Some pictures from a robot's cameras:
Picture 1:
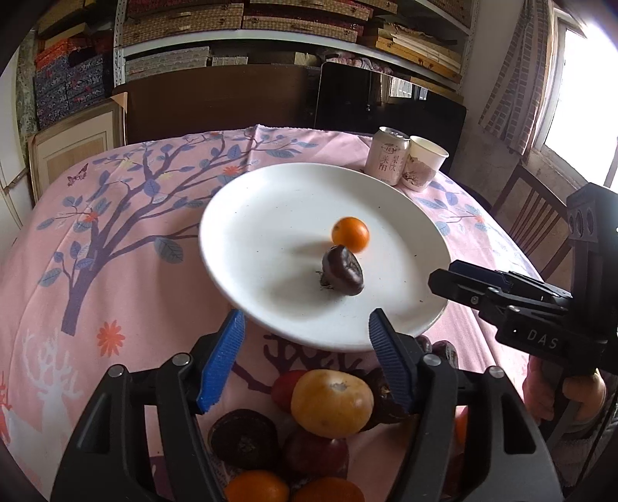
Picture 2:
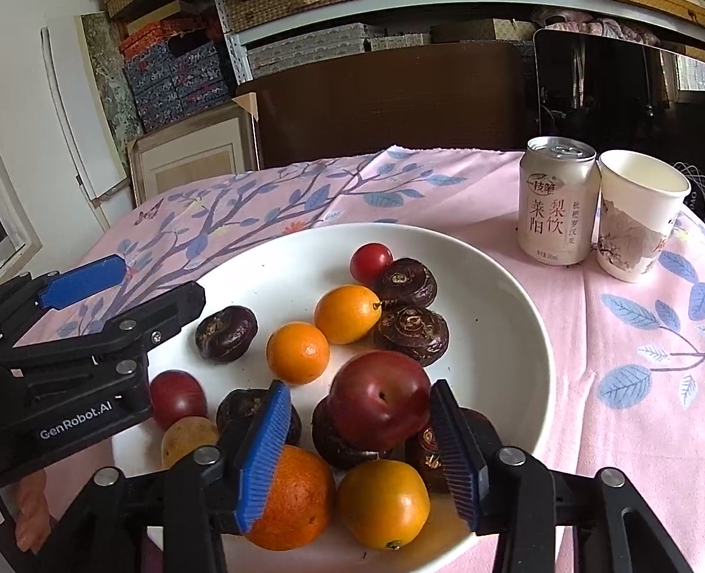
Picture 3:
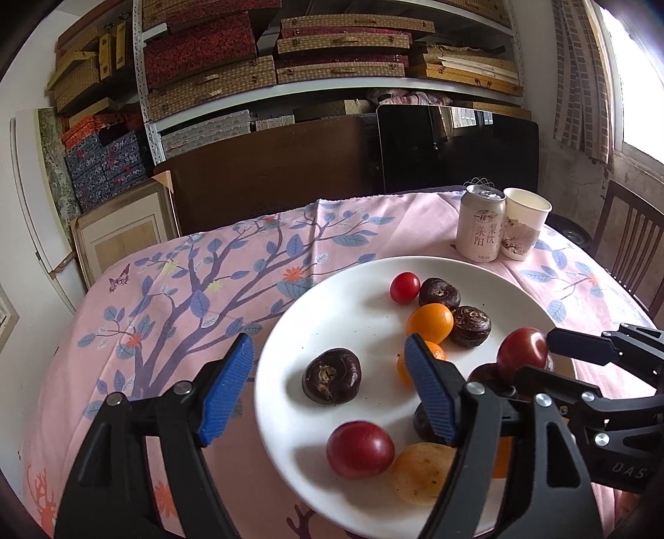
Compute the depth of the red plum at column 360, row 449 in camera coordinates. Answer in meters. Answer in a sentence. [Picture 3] The range from the camera to the red plum at column 360, row 449 is 0.11 metres.
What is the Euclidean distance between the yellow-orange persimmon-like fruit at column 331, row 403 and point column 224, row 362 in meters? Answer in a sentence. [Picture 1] distance from the yellow-orange persimmon-like fruit at column 331, row 403 to point column 224, row 362 is roughly 0.05 metres
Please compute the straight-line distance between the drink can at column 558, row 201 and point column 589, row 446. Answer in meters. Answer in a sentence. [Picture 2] A string stretched from the drink can at column 558, row 201 to point column 589, row 446 would measure 0.16 metres.
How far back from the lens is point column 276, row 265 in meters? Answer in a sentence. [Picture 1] The estimated depth of point column 276, row 265 from the camera is 0.22 metres.
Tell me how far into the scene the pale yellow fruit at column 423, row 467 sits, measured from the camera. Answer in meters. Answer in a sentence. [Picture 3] Seen from the camera, the pale yellow fruit at column 423, row 467 lies at a depth of 0.10 metres.
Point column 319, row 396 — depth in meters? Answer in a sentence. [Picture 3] From where the picture was taken, point column 319, row 396 is about 0.17 metres away.
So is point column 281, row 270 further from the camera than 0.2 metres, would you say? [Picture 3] Yep
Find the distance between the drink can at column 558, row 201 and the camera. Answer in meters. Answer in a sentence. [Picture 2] Measured from the camera, the drink can at column 558, row 201 is 0.21 metres away.
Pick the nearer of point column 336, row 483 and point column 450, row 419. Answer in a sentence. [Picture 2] Checking point column 336, row 483 against point column 450, row 419, the one with less depth is point column 450, row 419.
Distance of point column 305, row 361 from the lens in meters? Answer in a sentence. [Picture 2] Seen from the camera, point column 305, row 361 lies at a depth of 0.19 metres.
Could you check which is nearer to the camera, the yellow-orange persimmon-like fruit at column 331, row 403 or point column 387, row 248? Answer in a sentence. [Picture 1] Of the two, the yellow-orange persimmon-like fruit at column 331, row 403 and point column 387, row 248, the one nearest the camera is the yellow-orange persimmon-like fruit at column 331, row 403.
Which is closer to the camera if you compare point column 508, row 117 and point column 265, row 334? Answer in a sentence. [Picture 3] Of point column 508, row 117 and point column 265, row 334, the one in front from the camera's view is point column 265, row 334.
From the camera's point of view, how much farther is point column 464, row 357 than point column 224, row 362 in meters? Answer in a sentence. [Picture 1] The distance from the camera to point column 464, row 357 exceeds that to point column 224, row 362 by 0.09 metres.
